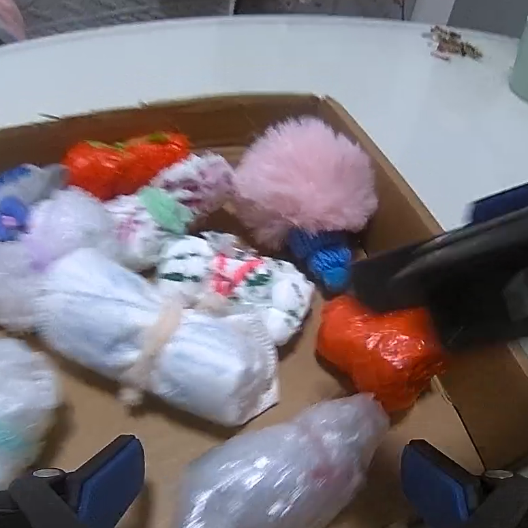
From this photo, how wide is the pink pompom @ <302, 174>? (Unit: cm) Probably around 6.2cm.
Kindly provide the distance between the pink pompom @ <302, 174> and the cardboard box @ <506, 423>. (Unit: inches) Straight line: 5.2in.
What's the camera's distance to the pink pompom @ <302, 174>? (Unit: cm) Close to 21.0cm.
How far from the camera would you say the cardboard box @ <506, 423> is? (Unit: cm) 17.9cm or so.
